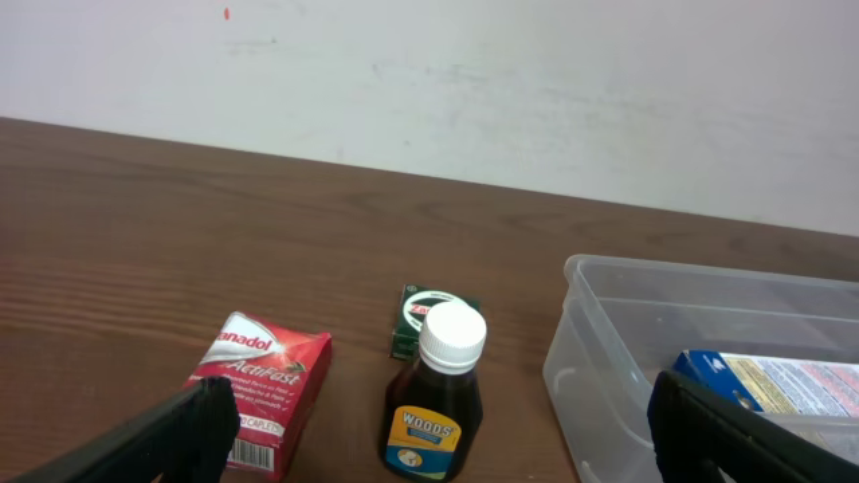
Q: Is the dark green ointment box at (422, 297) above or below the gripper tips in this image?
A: above
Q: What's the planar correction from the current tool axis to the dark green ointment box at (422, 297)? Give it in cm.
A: 1cm to the left; 12cm down
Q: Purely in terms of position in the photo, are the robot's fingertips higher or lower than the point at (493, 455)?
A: higher
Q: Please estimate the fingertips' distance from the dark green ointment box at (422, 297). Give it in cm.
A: 25cm
